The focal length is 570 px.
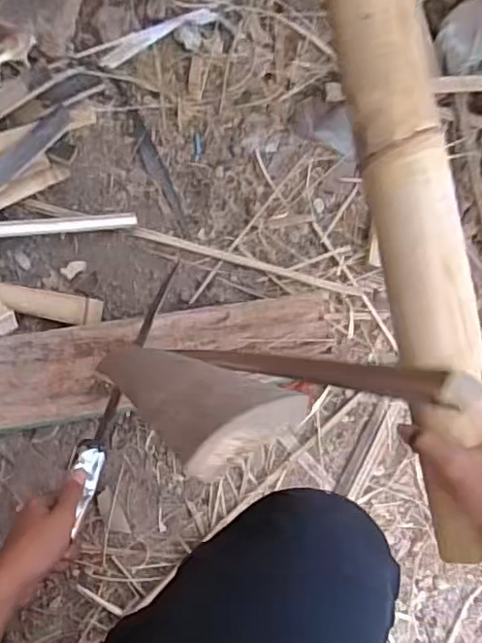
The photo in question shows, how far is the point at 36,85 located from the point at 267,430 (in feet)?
2.162

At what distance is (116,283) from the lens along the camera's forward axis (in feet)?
2.578

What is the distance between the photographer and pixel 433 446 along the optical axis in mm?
496

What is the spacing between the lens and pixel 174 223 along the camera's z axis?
0.835 metres

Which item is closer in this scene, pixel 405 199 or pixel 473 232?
pixel 405 199

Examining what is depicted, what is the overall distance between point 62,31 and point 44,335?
0.408 meters

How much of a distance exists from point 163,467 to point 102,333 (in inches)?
7.54

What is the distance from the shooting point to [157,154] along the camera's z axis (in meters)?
0.837

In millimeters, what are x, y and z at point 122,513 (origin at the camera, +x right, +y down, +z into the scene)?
(-153, 250, 691)

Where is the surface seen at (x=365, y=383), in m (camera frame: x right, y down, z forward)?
(0.052, 0.031, 0.264)

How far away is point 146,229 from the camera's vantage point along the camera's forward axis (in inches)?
32.27

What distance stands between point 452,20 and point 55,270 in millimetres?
691

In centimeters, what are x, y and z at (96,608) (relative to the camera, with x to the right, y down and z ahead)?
(-18.1, 36.4, 64.5)

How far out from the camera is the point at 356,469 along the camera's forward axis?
32.34 inches

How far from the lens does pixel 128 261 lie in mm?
795

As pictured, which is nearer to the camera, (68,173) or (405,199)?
(405,199)

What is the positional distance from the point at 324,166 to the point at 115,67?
0.321 meters

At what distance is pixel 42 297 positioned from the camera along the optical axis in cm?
70.1

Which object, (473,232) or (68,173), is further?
(473,232)

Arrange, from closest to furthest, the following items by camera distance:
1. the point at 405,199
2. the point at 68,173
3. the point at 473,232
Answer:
the point at 405,199, the point at 68,173, the point at 473,232

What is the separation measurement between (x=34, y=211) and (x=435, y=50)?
0.649 metres

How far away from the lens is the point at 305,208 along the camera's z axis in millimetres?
903

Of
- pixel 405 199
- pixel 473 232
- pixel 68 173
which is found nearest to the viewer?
pixel 405 199
